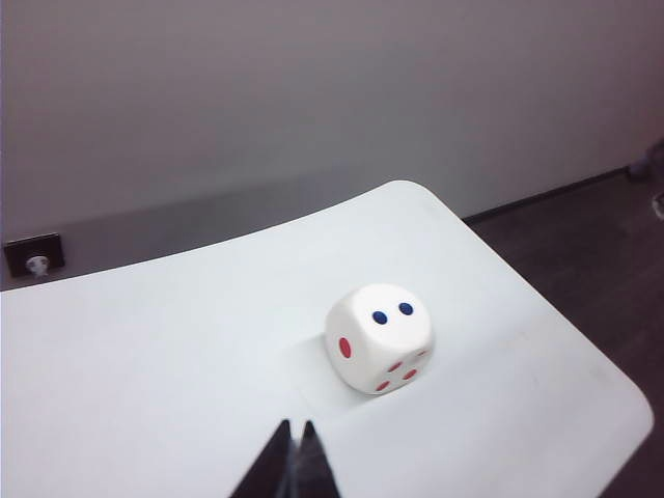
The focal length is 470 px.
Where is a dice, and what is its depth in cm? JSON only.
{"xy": [381, 336], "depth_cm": 42.2}
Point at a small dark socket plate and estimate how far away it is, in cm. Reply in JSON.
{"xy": [34, 256], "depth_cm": 86.5}
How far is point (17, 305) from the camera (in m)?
0.437
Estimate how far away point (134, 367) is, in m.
0.427
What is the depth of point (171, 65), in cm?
73.5
